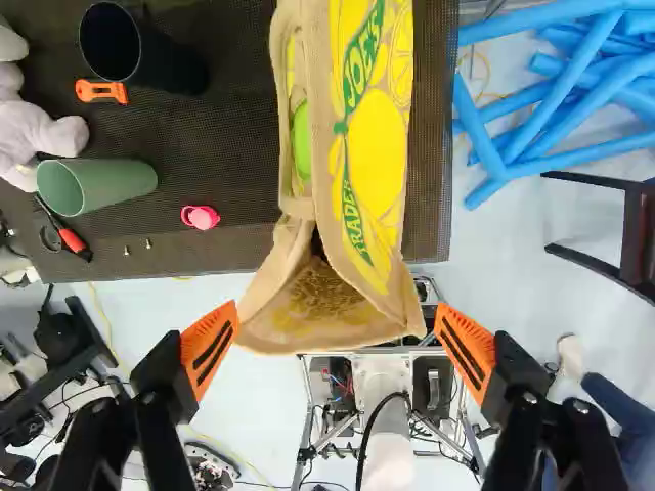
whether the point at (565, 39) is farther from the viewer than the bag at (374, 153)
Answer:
Yep.
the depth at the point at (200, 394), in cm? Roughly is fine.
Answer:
13 cm.
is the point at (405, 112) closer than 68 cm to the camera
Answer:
Yep.
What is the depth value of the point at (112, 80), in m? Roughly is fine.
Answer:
0.30 m.
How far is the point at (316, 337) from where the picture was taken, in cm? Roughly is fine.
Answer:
25 cm.
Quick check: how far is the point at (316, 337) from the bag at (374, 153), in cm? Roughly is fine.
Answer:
24 cm.
